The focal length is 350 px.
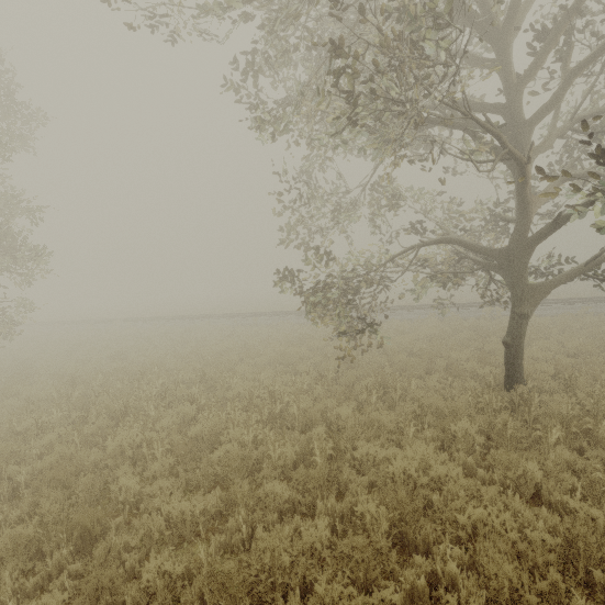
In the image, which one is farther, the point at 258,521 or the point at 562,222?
the point at 562,222

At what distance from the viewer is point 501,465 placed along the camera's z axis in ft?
19.1

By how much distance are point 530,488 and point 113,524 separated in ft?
20.0

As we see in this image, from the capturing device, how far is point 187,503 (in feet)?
15.9

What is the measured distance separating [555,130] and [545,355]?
6.67 metres

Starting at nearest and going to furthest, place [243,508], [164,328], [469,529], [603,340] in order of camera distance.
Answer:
[469,529] < [243,508] < [603,340] < [164,328]

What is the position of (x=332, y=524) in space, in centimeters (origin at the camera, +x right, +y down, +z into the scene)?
(39, 299, 479)

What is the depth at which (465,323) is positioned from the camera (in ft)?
62.4

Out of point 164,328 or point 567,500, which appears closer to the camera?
point 567,500

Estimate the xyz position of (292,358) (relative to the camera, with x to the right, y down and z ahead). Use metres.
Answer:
(-0.40, 2.11, 13.16)

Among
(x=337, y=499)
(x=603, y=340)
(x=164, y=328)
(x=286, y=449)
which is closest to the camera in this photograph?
(x=337, y=499)

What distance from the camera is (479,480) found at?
5696 millimetres

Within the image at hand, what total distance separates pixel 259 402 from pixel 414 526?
505cm

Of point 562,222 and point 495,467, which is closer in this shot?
point 495,467

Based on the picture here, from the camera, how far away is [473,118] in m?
6.19

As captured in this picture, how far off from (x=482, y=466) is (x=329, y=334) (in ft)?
36.4

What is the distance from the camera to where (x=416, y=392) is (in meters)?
8.82

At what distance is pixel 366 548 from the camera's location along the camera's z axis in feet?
12.7

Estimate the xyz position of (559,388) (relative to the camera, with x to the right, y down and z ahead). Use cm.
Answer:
(622, 209, 872)

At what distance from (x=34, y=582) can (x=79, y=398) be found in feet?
19.8

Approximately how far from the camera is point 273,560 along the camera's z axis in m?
3.90

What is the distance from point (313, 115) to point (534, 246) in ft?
20.5

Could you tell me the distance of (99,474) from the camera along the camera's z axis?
6507mm
